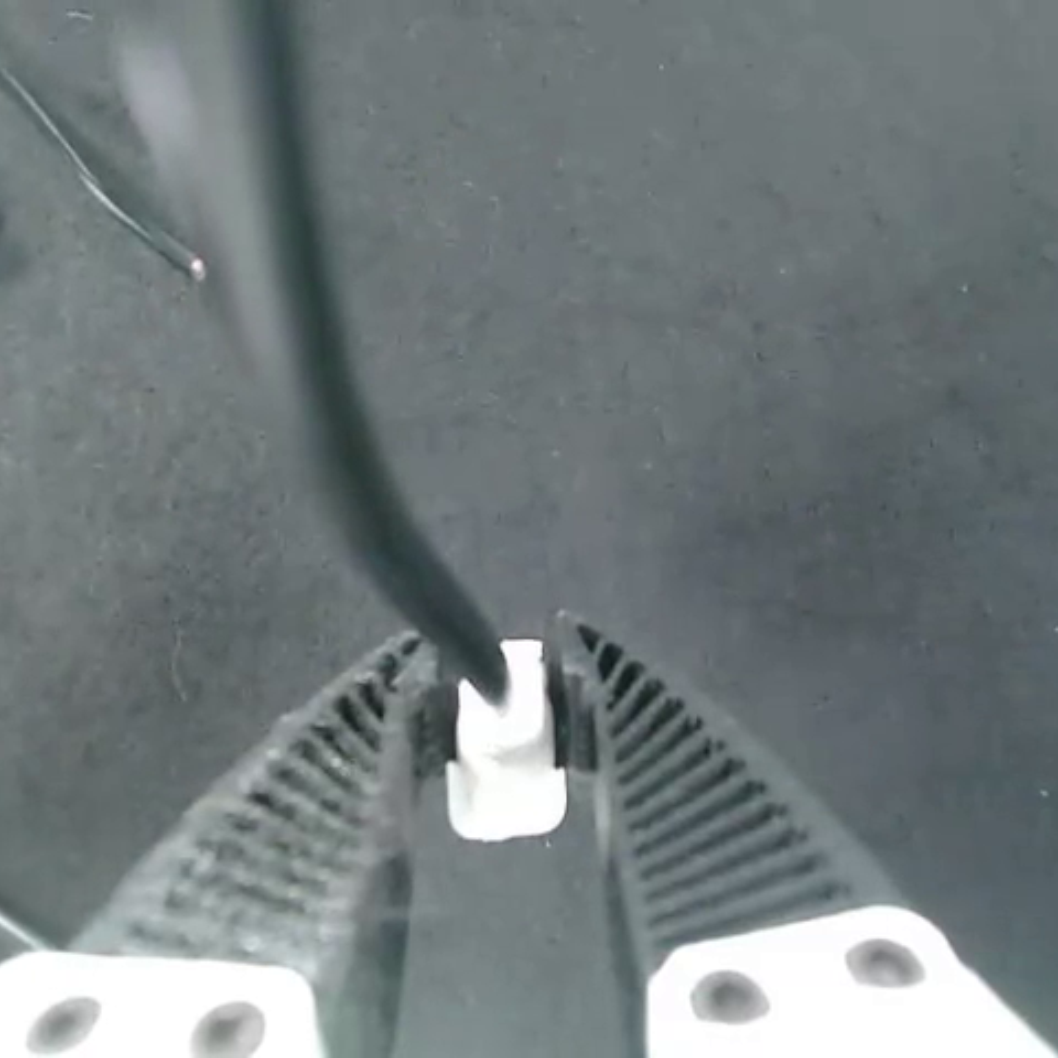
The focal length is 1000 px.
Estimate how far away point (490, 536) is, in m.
0.235
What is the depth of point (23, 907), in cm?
21.1
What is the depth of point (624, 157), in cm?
25.7
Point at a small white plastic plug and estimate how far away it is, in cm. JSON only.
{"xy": [508, 776], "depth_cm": 12.2}
